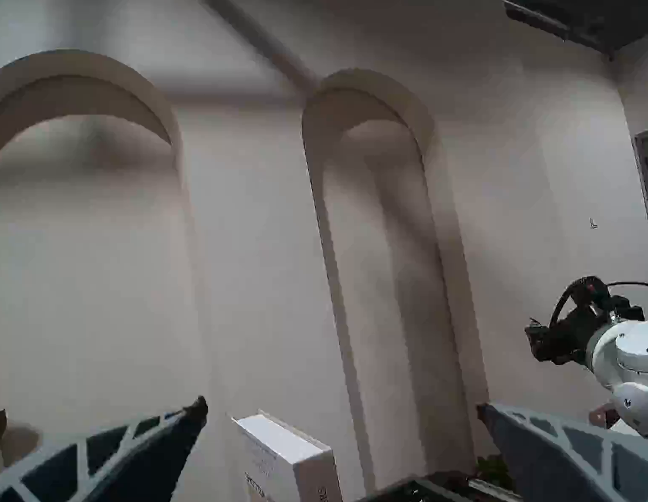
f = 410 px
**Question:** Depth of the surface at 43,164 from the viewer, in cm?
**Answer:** about 148.8 cm

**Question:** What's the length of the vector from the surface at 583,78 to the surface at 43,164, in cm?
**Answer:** about 387.0 cm

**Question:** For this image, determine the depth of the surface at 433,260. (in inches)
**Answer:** about 86.4 in

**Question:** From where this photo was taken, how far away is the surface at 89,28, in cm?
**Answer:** about 146.4 cm

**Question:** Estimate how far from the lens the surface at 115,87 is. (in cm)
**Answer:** about 164.8 cm

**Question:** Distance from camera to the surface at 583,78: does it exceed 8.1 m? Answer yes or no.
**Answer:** no

